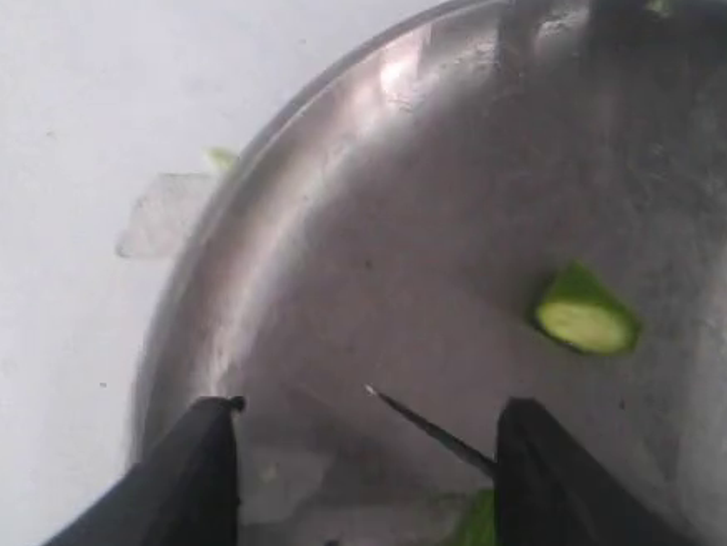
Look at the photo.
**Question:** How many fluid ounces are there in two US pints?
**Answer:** There are 32 US fluid ounces in two US pints.

**Question:** Depth estimate for the small cut slice at (584, 315), please.
**Answer:** In this image, the depth of the small cut slice at (584, 315) is roughly 19.1 centimeters.

**Question:** Estimate the camera's range to point (348, 435).
**Answer:** Point (348, 435) appears at a camera distance of 19.3 centimeters.

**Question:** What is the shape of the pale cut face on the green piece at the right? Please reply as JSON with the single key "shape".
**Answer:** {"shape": "oval"}

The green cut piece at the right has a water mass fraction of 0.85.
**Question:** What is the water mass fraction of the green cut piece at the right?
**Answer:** The water mass fraction of the green cut piece is 0.85.

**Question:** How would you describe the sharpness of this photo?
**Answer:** Soft and somewhat blurry

**Question:** Need depth of point (400, 516) from the camera.
**Answer:** The image puts point (400, 516) at a depth of 19.2 centimeters.

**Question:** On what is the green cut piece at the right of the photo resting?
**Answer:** A grey metal dish

